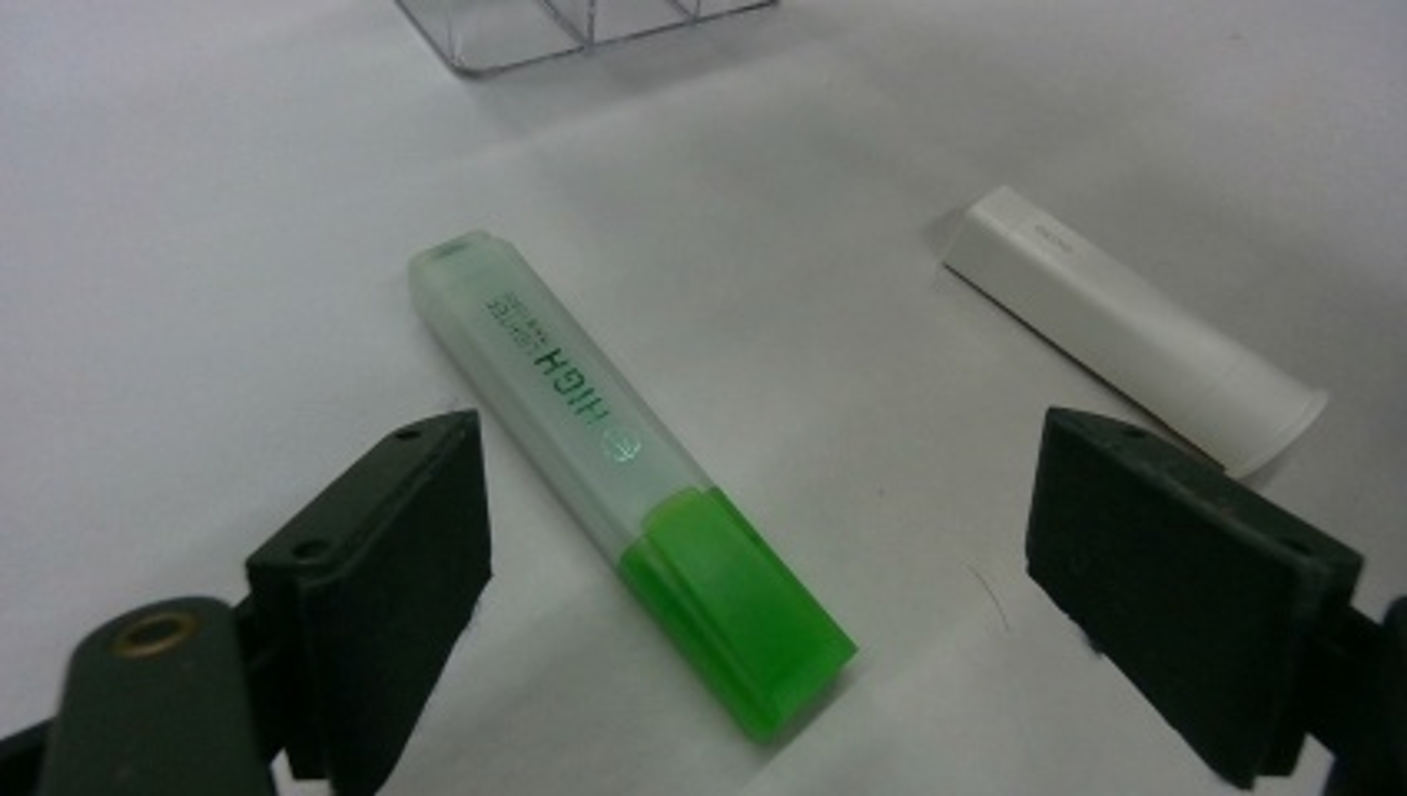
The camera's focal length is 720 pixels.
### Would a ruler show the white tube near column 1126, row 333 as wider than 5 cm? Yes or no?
No

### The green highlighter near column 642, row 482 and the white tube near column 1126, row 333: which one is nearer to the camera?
The green highlighter is nearer.

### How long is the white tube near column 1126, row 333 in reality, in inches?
Best guess, 4 in.

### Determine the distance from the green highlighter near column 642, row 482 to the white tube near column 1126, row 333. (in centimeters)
About 12 cm apart.

